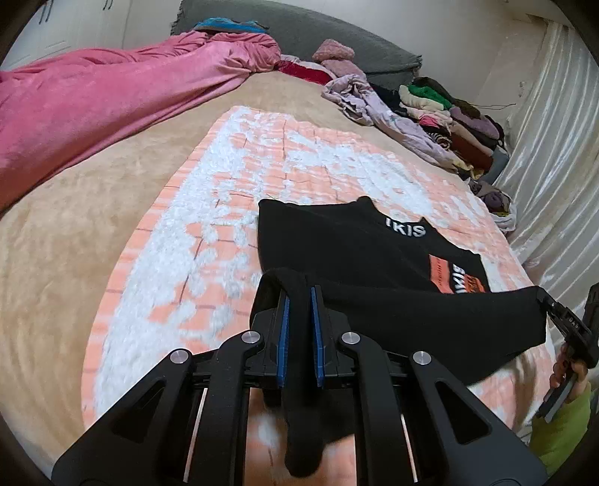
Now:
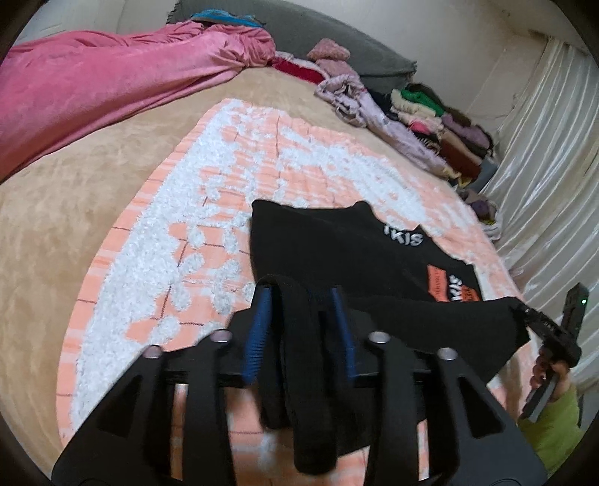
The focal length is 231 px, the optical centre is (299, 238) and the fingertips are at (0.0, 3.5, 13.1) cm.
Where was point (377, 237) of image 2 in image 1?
[378, 230]
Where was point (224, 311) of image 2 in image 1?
[234, 296]
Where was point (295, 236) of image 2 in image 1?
[297, 230]
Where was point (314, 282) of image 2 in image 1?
[316, 272]
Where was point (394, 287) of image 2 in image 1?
[395, 277]
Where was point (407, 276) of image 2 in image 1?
[409, 265]
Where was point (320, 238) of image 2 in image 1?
[320, 232]
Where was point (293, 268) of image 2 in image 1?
[294, 258]
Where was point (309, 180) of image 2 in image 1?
[314, 179]
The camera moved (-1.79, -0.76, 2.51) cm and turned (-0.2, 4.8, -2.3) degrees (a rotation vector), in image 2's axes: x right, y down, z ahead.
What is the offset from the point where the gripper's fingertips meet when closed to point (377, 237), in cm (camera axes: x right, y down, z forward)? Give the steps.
In image 1: (378, 230)
Lens distortion: small
With the camera's turn undone = (378, 230) rotated by (0.2, -4.8, 2.3) degrees = (357, 232)
Parallax in x = 357 - 377 = -20 px
Pixels from centre = 357 - 299 = 58 px
Depth = (focal length * move right - pixels from centre * move ahead) / parallax = (231 * (-1.79) - 58 * 2.51) / (-20) = (-413.49 - 145.58) / (-20) = -559.07 / (-20) = 28.0 cm
Right of the camera ~ 9.8 cm
Down from the camera ~ 0.0 cm
Offset = (right, down, depth) - fingertips = (9.8, 0.0, 28.0) - (0.0, 3.5, 13.1) = (9.8, -3.5, 14.9) cm
Between the fingers? no
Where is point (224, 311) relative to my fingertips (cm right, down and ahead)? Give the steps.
In image 1: (234, 296)
Lens distortion: too large to triangulate
Estimated depth ~ 16.2 cm
Right of the camera ~ -5.7 cm
Down from the camera ~ 5.6 cm
Offset = (right, down, depth) - fingertips = (-5.7, 5.6, 16.2) - (0.0, 3.5, 13.1) = (-5.7, 2.1, 3.1) cm
Between the fingers? no
